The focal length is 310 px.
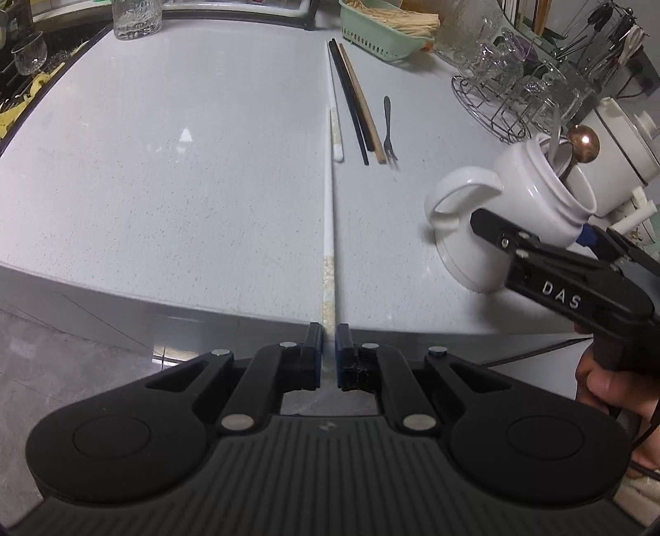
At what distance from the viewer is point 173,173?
0.707 feet

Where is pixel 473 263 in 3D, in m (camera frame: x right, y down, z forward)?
(0.113, 0.003, 0.225)

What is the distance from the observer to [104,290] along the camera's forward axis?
6.49 inches

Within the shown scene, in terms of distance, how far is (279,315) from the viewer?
0.195m

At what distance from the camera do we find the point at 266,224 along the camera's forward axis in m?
0.220

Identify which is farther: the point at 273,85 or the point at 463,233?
the point at 273,85

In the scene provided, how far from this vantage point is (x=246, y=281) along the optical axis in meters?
0.198

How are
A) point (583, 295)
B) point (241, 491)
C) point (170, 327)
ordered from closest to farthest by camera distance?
point (241, 491)
point (583, 295)
point (170, 327)

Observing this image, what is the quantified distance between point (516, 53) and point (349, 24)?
25.8 cm

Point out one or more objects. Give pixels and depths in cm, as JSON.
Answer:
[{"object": "white chopstick", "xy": [329, 198], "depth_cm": 23.8}, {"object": "counter", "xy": [165, 186], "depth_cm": 20.9}]

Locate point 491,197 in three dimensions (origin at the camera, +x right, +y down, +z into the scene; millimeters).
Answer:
(108, -42, 184)

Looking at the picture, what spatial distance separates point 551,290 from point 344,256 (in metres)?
0.144

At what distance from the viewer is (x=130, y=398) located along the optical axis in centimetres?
5.9

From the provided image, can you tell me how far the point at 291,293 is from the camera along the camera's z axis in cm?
20.4

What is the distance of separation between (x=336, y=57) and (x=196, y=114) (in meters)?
0.212

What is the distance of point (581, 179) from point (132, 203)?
0.342 metres

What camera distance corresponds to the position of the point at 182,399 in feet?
0.207

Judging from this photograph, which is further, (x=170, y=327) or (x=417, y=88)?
(x=417, y=88)
